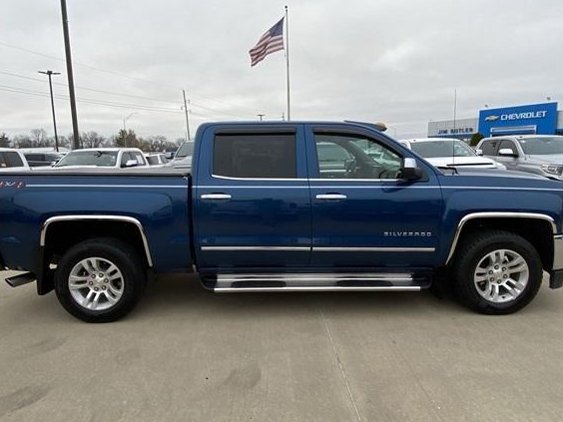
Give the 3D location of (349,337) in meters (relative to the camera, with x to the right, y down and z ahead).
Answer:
(0.60, 1.12, 3.49)

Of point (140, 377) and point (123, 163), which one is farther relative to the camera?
point (123, 163)

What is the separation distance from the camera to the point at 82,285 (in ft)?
12.3

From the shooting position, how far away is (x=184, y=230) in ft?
12.0

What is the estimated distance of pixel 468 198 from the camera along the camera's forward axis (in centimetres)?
375

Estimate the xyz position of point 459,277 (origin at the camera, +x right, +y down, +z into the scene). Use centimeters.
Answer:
(174, 65, 388)

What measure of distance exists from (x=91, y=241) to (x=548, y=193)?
174 inches

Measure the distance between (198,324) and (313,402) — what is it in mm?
1512

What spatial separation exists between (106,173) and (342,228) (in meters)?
2.32

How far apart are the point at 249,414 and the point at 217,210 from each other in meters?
1.76

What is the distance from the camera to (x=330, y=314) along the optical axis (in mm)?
3950

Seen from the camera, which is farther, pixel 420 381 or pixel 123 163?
pixel 123 163

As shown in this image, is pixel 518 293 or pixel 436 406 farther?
pixel 518 293

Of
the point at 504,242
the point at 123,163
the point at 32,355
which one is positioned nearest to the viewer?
the point at 32,355

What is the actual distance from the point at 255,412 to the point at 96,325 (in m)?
2.02

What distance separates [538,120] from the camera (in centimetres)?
4641

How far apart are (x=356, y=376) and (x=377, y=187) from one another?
169 cm

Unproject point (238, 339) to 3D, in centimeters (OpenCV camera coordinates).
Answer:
(-39, 114, 345)

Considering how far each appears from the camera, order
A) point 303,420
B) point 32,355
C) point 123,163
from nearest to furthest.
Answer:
point 303,420, point 32,355, point 123,163

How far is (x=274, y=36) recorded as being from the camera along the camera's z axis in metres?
19.0

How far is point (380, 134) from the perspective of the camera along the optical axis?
12.8 feet

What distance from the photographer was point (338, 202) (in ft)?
12.1

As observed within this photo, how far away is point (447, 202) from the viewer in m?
3.74
